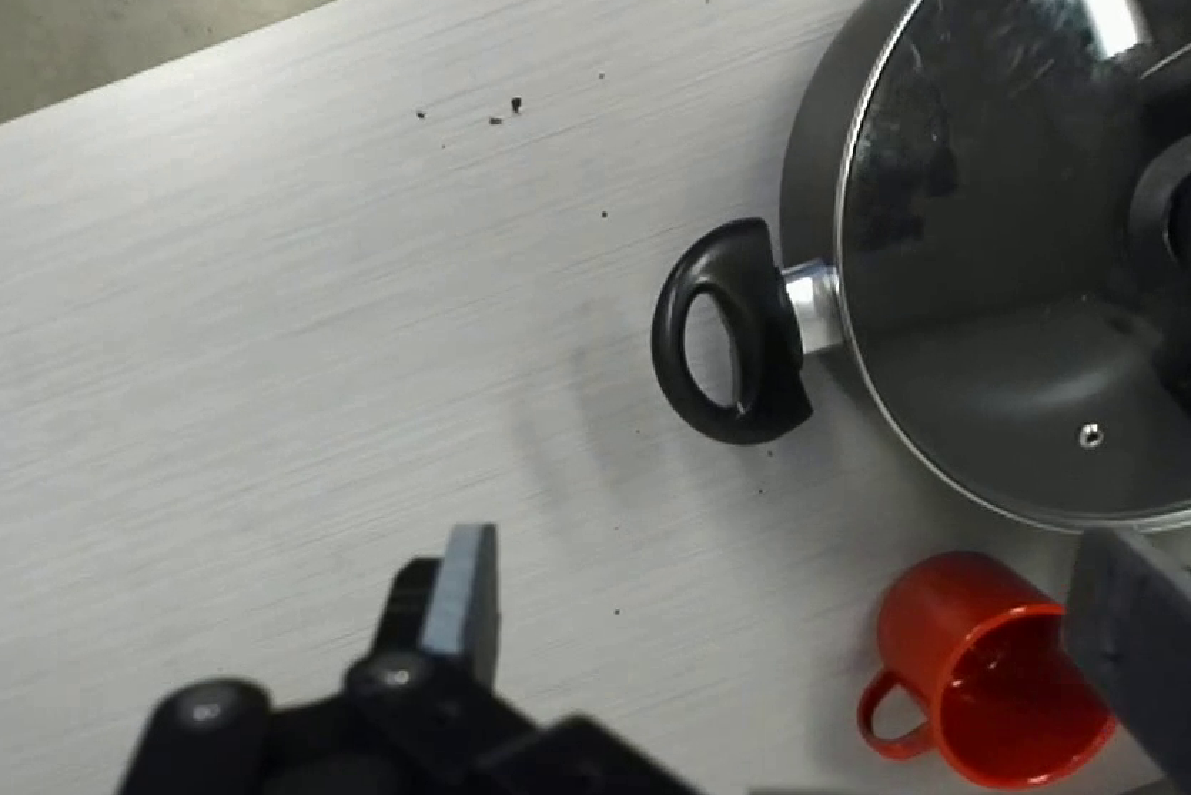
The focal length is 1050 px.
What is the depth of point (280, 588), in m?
0.508
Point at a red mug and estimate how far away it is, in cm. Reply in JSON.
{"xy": [1016, 724], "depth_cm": 52.8}
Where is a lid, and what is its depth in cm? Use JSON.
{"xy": [1161, 181], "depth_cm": 35.6}
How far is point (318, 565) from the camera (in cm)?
50.7
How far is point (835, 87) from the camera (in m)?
0.392
